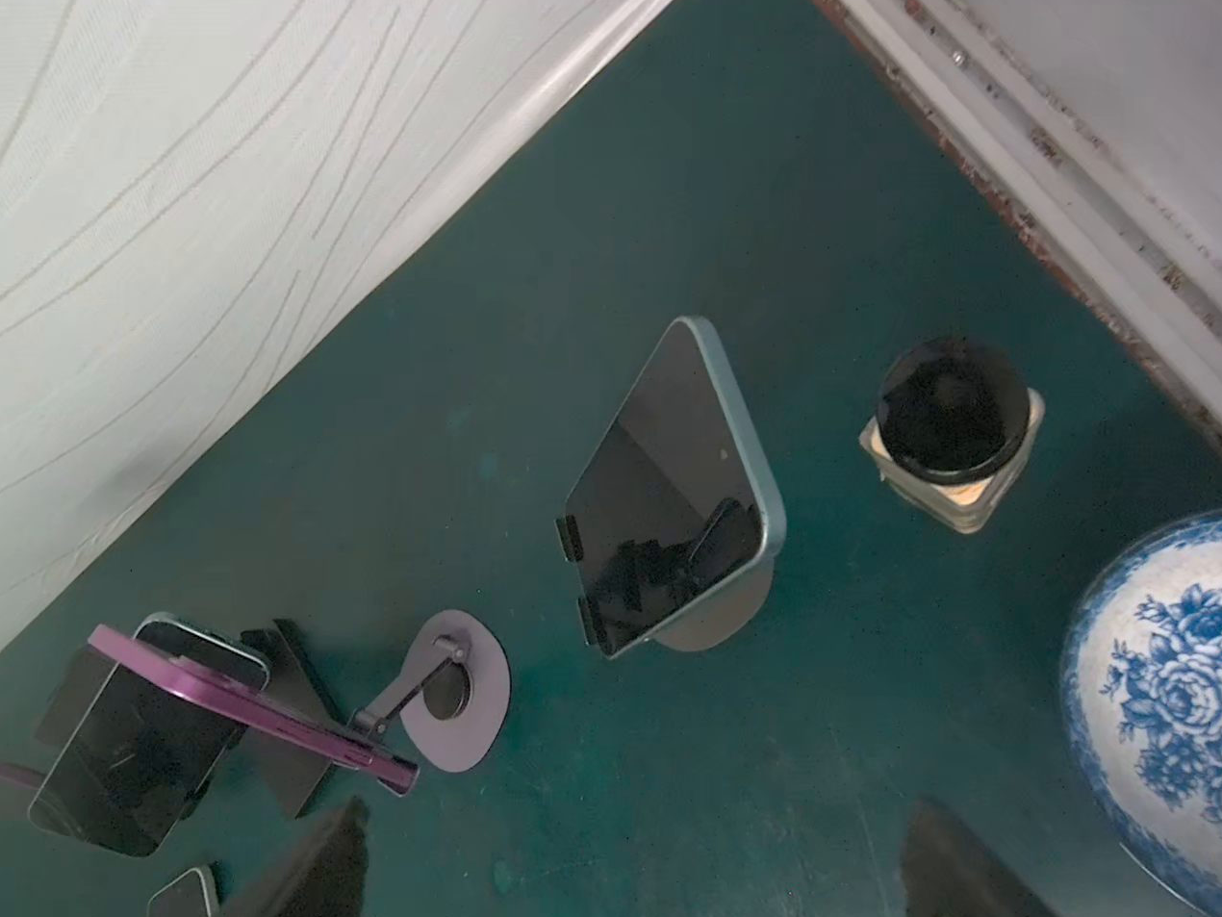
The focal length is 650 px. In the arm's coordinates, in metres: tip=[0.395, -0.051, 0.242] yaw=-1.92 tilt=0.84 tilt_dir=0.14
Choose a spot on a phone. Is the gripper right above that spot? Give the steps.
Phone: at (128, 780)
Spot straight below the gripper: (864, 708)
Gap right in the picture ≈ -0.396 m
Gap up in the picture ≈ -0.042 m
Picture right, in the arm's axes = (cos(yaw), sin(yaw)) = (cos(-1.92), sin(-1.92)) = (-0.342, -0.940)
Picture up, in the arm's axes = (-sin(yaw), cos(yaw)) = (0.940, -0.342)
Move = gap right · picture right + gap up · picture up = -0.396 · (-0.342, -0.940) + (-0.042) · (0.940, -0.342) = (0.096, 0.387) m
Goal = tip + move = (0.395, -0.051) + (0.096, 0.387) = (0.491, 0.336) m
Distance to move = √(0.096² + 0.387²) = 0.399 m
Lined up (within 0.02 m)? 0.399 ≥ 0.02, so no
